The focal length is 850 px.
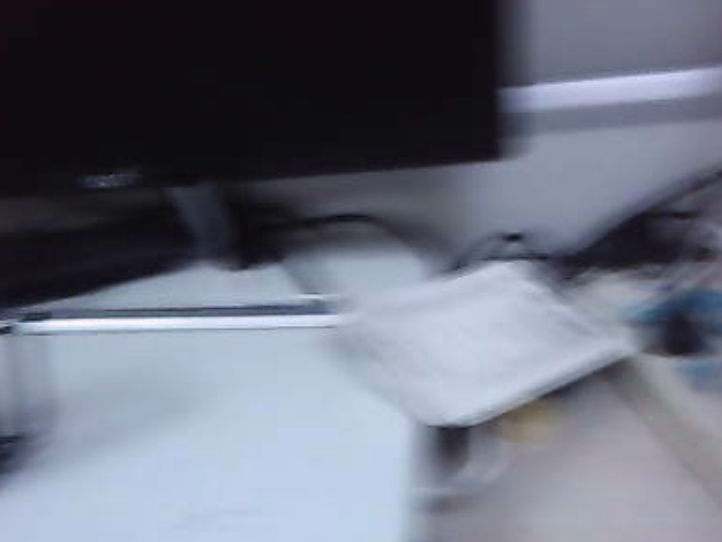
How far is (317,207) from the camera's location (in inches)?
26.79

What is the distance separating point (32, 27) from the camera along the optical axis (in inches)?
21.31

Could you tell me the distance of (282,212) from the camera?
67.8 cm

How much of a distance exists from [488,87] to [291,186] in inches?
8.23

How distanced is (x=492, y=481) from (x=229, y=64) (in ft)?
0.965

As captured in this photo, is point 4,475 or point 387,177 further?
point 387,177

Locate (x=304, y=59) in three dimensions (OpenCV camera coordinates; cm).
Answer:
(-3.4, -12.8, 52.4)

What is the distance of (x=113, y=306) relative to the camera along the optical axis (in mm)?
607

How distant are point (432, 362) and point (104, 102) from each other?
27.4 cm

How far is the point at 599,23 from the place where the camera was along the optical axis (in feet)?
2.090

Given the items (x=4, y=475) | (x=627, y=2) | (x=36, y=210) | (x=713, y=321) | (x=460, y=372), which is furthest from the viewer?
(x=36, y=210)

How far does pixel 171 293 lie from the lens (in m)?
0.619

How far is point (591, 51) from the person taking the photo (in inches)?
25.39

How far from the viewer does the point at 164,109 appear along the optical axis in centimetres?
55.0

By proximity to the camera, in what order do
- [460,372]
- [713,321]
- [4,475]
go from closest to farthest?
[4,475]
[460,372]
[713,321]

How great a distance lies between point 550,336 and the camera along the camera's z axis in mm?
525

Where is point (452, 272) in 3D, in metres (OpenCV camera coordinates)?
(0.065, 0.002, 0.615)

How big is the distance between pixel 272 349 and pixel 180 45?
0.197m

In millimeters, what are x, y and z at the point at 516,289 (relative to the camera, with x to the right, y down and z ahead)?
(100, 13, 564)

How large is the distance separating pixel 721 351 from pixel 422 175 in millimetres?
278

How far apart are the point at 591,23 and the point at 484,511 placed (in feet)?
1.205

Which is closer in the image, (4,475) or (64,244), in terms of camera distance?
(4,475)

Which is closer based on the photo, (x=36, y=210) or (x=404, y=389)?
(x=404, y=389)
